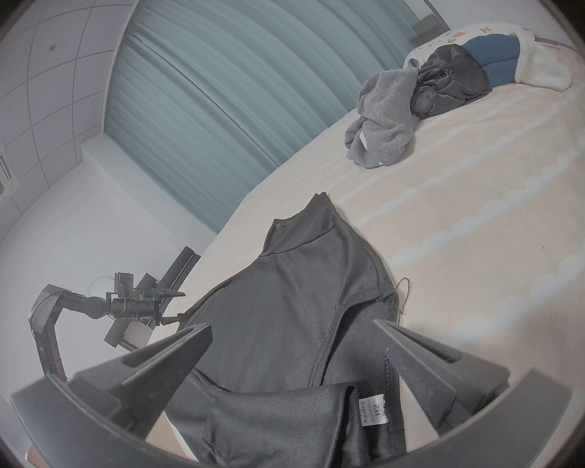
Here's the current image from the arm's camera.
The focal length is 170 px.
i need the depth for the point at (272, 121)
133.5 centimeters

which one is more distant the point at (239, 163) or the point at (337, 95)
The point at (239, 163)

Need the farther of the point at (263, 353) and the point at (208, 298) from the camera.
The point at (208, 298)

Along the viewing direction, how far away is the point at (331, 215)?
25.0 centimeters

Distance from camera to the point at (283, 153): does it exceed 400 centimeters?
No

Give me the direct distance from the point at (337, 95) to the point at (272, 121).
57.7 centimeters

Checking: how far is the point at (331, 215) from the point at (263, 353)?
20.1 centimeters

